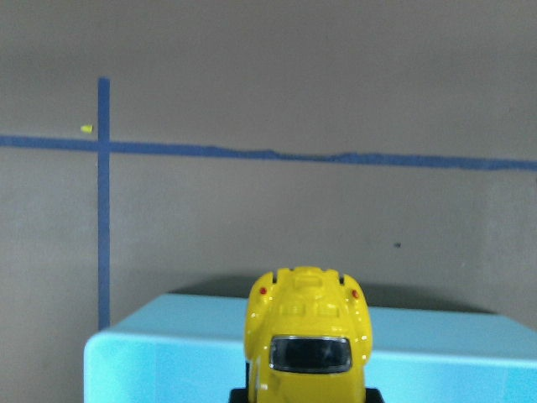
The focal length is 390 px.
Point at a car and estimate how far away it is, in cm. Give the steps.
Pixel: (308, 335)
Endpoints: (244, 334), (372, 334)
Size in the image = 372 - 244 = 128 px
Actual size ≈ 4.4 cm
Depth = focal length * actual size / size in the image = 390 * 4.4 / 128 = 13.4 cm
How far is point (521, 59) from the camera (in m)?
0.305
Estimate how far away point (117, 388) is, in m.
0.273
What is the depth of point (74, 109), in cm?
32.8
